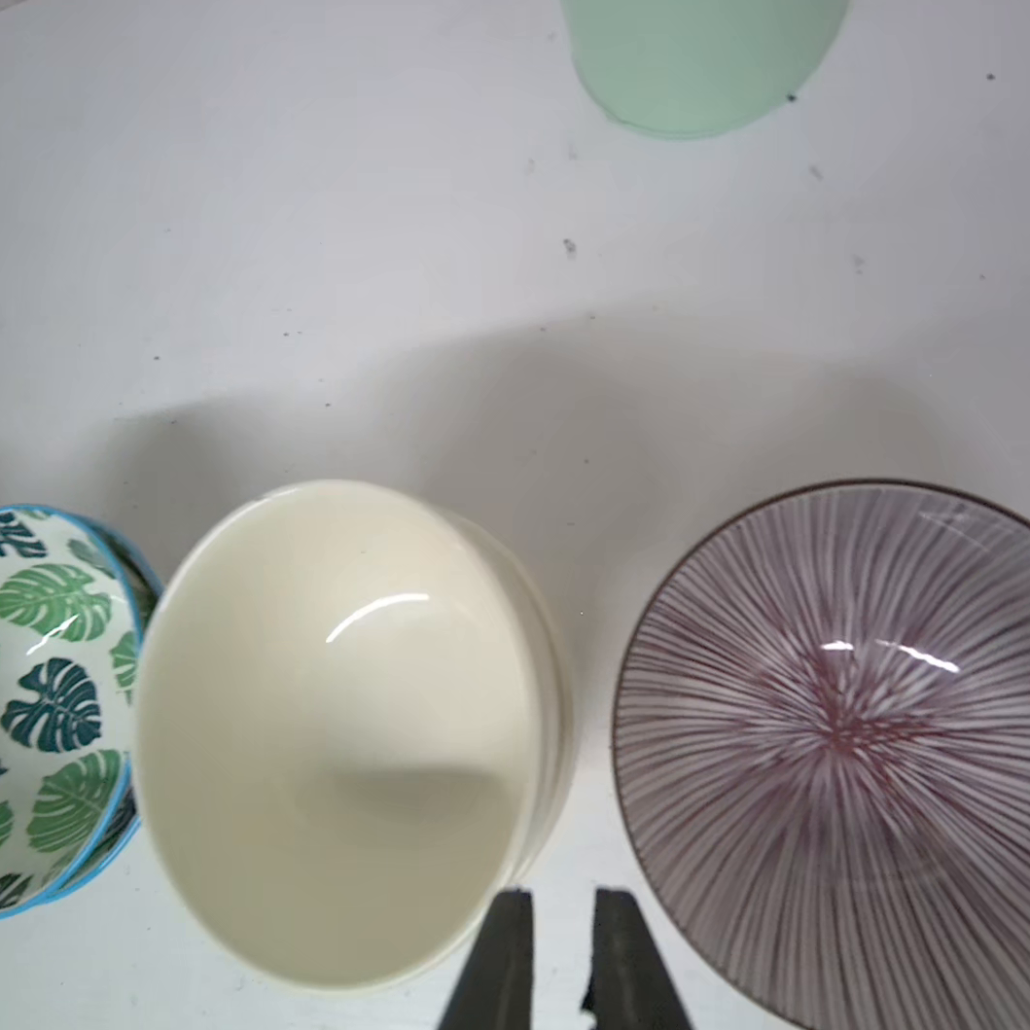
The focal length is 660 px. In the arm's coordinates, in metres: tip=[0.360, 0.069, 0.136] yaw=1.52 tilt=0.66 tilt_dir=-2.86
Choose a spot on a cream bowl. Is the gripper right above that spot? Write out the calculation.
Cream bowl: pixel (338, 731)
Going straight down, the gripper lands at: (617, 826)
Gap right in the picture ≈ -0.093 m
Gap up in the picture ≈ 0.014 m
Picture right, in the arm's axes = (cos(yaw), sin(yaw)) = (cos(1.52), sin(1.52)) = (0.051, 0.999)
Picture up, in the arm's axes = (-sin(yaw), cos(yaw)) = (-0.999, 0.051)
Move = gap right × picture right + gap up × picture up = -0.093 × (0.051, 0.999) + 0.014 × (-0.999, 0.051) = (-0.019, -0.092) m
New position = tip + move = (0.360, 0.069) + (-0.019, -0.092) = (0.341, -0.023) m
Length of the move = √((-0.019)² + (-0.092)²) = 0.094 m
Lined up (within 0.02 m)? 0.094 ≥ 0.02, so no
